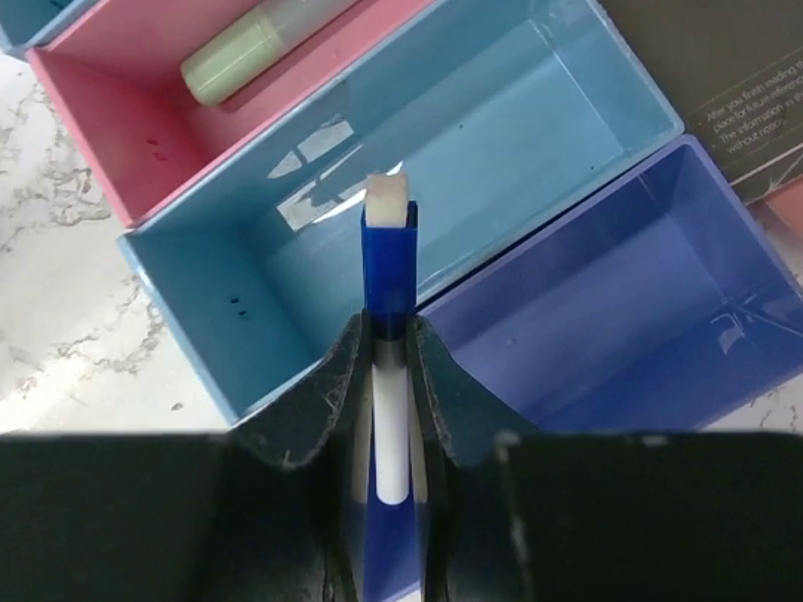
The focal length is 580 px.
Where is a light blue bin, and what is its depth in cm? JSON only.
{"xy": [507, 100], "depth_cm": 23.7}
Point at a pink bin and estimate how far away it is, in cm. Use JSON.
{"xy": [150, 141], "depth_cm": 23.6}
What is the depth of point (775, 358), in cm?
17.0
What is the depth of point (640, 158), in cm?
16.4
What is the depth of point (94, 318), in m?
0.287
